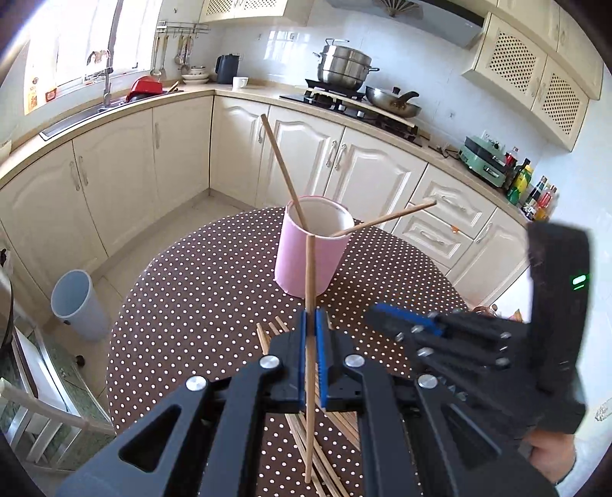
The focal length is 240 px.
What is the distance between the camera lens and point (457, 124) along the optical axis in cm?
110.7

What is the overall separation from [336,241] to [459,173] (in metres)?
0.941

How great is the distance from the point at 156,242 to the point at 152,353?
46.87 inches

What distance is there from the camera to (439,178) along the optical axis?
2.950 ft

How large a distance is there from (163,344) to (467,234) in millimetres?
1252

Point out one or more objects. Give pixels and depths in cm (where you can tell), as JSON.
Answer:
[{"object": "brown polka-dot cloth", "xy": [191, 306], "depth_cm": 26.6}, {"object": "pink cup", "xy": [292, 261], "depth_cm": 27.7}, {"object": "grey bin", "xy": [77, 302]}]

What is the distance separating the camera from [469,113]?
3.364 ft

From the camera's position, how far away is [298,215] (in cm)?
27.4

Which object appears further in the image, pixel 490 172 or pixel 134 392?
pixel 490 172

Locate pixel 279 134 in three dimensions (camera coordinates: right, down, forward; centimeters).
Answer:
(-15.1, -62.9, 110.2)

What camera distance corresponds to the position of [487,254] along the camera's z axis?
3.238 ft

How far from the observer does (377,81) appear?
3.818 ft

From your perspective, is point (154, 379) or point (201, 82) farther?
point (201, 82)

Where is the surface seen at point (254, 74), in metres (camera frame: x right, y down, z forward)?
(-0.429, -1.446, 1.427)

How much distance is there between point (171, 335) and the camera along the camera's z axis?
0.756ft

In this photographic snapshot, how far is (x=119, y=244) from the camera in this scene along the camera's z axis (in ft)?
3.164

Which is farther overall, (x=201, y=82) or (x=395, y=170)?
(x=201, y=82)

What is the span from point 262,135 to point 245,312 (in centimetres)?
113.5
